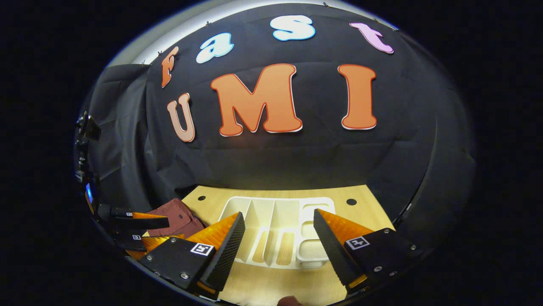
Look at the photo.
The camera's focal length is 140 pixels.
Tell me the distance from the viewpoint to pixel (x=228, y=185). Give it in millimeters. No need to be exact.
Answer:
777 millimetres
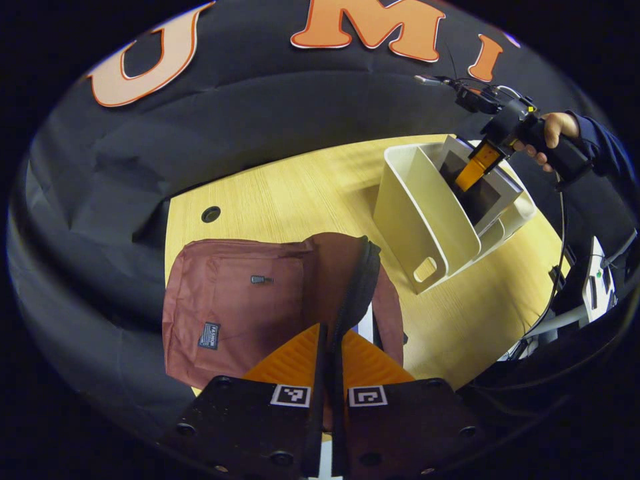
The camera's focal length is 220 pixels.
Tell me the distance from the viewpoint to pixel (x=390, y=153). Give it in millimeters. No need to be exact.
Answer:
334 millimetres
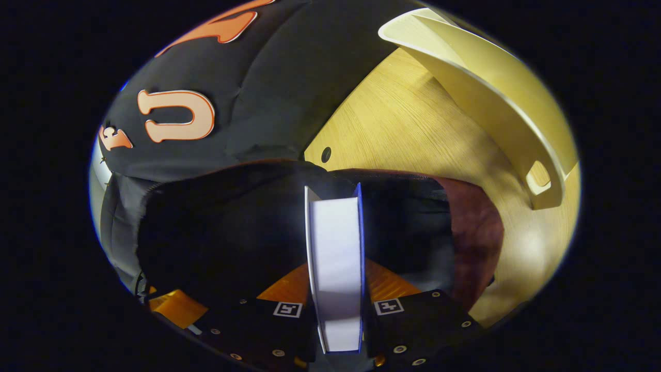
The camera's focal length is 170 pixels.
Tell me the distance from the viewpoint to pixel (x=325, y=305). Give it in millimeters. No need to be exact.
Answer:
92 millimetres
